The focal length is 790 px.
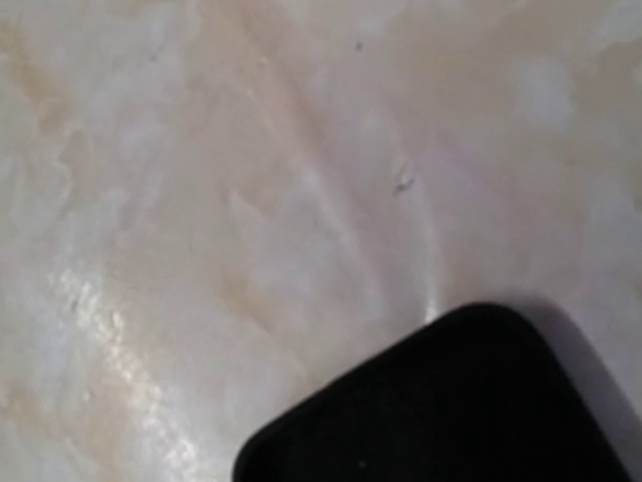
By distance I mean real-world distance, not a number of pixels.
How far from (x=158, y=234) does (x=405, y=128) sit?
0.068m

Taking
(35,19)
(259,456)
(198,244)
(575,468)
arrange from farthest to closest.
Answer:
(35,19), (198,244), (259,456), (575,468)

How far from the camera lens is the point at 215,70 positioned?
0.659 ft

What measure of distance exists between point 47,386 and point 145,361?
3.2cm

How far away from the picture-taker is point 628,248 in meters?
0.161

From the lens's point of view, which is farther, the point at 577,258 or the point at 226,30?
the point at 226,30

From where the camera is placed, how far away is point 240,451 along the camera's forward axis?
176 millimetres

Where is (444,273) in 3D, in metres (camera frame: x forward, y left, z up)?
(0.174, -0.027, -0.007)

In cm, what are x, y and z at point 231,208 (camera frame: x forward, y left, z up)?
(19.4, 2.2, 0.8)

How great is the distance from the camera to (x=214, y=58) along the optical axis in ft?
0.661

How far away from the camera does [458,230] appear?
6.85 inches

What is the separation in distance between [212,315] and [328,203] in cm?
3.9

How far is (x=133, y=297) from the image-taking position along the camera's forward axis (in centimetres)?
20.0

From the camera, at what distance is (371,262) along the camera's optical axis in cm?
18.0

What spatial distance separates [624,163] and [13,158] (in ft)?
0.540

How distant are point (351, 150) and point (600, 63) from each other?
0.197ft

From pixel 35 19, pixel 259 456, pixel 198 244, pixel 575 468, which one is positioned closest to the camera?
pixel 575 468

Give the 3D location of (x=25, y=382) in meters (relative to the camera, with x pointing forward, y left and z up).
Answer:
(0.208, 0.081, -0.039)

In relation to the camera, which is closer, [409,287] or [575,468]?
[575,468]

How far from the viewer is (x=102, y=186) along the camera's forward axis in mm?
208

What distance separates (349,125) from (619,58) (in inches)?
2.49

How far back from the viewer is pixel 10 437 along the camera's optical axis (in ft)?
0.683

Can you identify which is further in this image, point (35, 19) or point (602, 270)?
point (35, 19)
